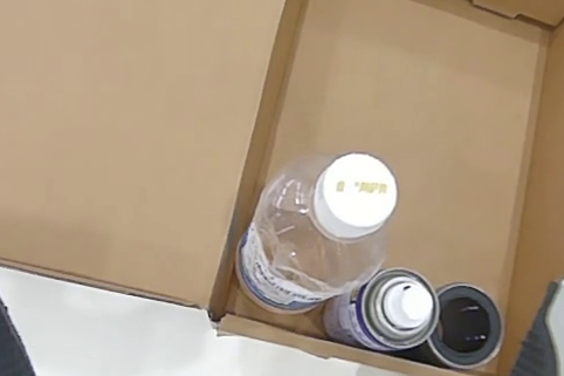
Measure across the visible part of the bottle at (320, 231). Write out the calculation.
Physical size ≈ 6.6 cm
Edges: (253, 218), (385, 245)
Size in pixels = √((385 − 253)² + (245 − 218)²) = 135 px
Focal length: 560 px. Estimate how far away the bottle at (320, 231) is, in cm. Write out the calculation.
Distance = focal length × physical size ÷ size in pixels = 560 × 6.6 ÷ 135 = 27.4 cm
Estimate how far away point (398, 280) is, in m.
0.300
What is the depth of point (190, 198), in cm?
32.7
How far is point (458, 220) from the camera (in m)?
0.415
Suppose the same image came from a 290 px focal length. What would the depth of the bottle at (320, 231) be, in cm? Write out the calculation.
Distance = focal length × physical size ÷ size in pixels = 290 × 6.6 ÷ 135 = 14.2 cm
